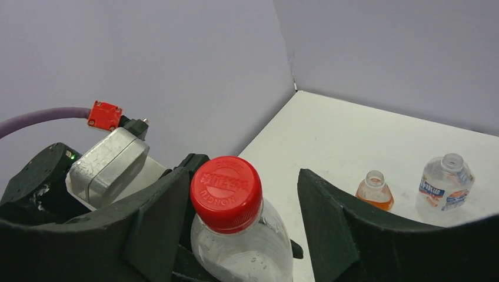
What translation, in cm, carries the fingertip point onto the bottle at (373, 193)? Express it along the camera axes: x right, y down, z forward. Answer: (21.6, 7.2, 28.1)
